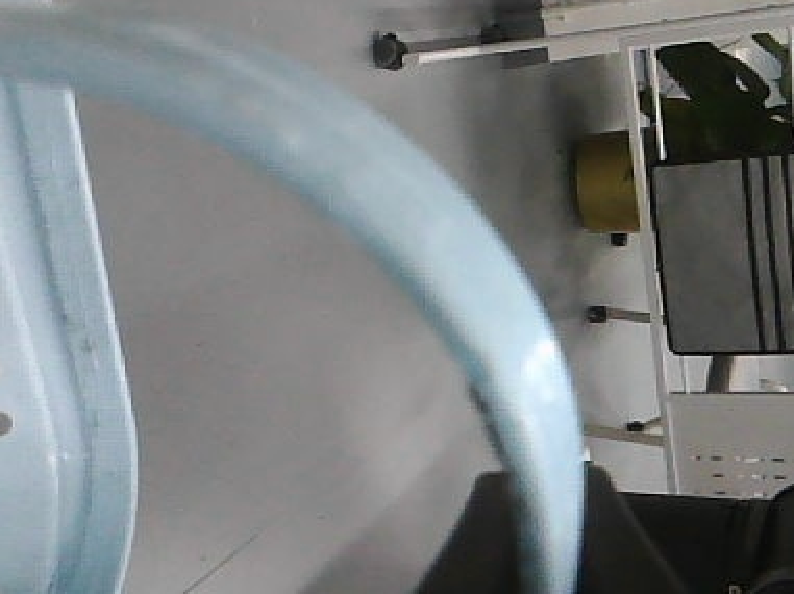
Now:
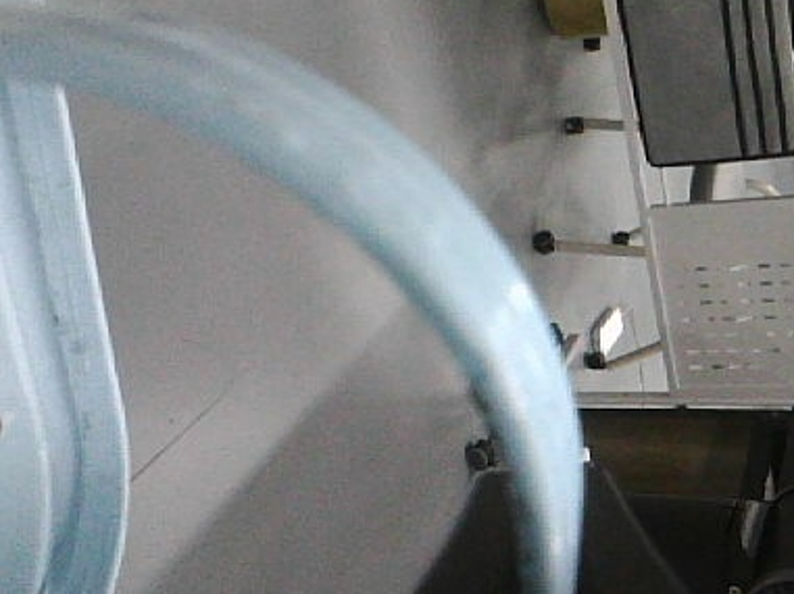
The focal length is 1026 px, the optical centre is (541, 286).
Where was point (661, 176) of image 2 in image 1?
[682, 364]
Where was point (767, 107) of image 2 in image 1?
[786, 305]
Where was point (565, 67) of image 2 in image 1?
[593, 259]
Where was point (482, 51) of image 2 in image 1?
[519, 236]
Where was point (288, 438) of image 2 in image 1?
[306, 588]
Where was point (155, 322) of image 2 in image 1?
[200, 457]
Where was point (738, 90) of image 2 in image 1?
[758, 288]
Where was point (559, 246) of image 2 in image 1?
hidden
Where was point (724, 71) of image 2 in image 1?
[745, 270]
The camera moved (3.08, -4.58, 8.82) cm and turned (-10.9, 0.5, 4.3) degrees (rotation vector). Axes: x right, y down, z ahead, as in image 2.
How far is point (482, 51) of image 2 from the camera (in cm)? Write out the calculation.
Match in image 1: (519, 236)
Lens distortion: small
Without the rotation = (519, 236) rotated by (10.9, -0.5, -4.3) degrees = (498, 38)
Shift in x = 498 - 482 = 16 px
Pixels from centre = 498 - 541 = -43 px
Depth = (focal length * move right - pixels from centre * move ahead) / shift = (1026 * 3.08 - (-43) * 8.82) / 16 = (3160.08 - (-379.26)) / 16 = 3539.34 / 16 = 221.2 cm
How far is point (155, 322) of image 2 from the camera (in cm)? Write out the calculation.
Match in image 1: (200, 457)
Lens distortion: small
Without the rotation = (200, 457) rotated by (10.9, -0.5, -4.3) degrees = (202, 286)
Shift in x = 202 - 155 = 47 px
Pixels from centre = 202 - 541 = -339 px
Depth = (focal length * move right - pixels from centre * move ahead) / shift = (1026 * 3.08 - (-339) * 8.82) / 47 = (3160.08 - (-2989.98)) / 47 = 6150.06 / 47 = 130.9 cm
